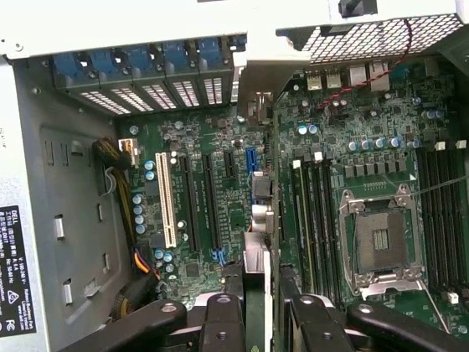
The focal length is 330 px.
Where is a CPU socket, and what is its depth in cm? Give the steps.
Position in the image: (379, 238)
Edges: (375, 197), (386, 289)
Size in the image = sqrt((386 - 375)**2 + (289 - 197)**2) = 93 px
Actual size ~ 8.7 cm
Distance = focal length * actual size / size in the image = 330 * 8.7 / 93 = 30.9 cm
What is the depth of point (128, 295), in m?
0.24
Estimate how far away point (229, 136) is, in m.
0.31
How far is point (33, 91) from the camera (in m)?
0.18
